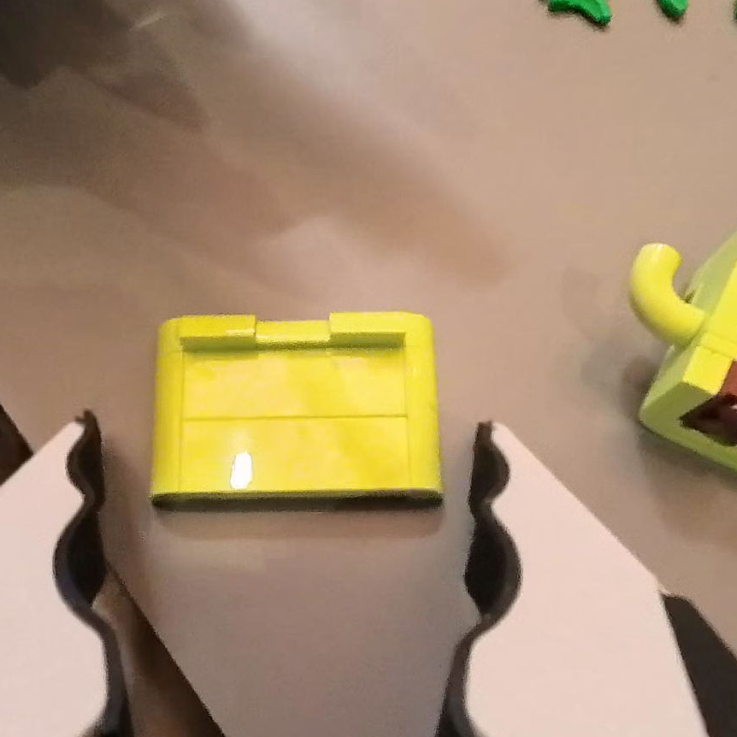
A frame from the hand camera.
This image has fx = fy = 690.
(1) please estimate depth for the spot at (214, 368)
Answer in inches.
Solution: 6.1 inches.
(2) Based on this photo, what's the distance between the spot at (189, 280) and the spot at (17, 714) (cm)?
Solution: 11.9 centimetres.
